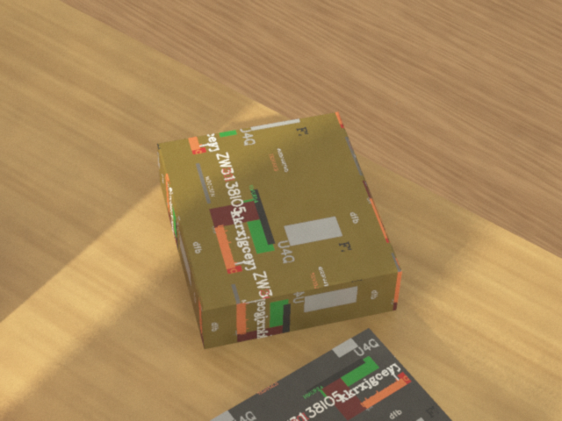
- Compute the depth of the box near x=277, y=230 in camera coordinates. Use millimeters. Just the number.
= 520
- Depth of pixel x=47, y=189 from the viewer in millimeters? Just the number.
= 568
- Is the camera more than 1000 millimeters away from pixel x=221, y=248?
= nope
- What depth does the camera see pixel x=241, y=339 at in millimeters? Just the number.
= 516
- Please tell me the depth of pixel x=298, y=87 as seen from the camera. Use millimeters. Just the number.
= 1479
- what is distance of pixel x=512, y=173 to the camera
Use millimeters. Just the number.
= 1401
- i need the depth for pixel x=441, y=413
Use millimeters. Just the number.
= 480
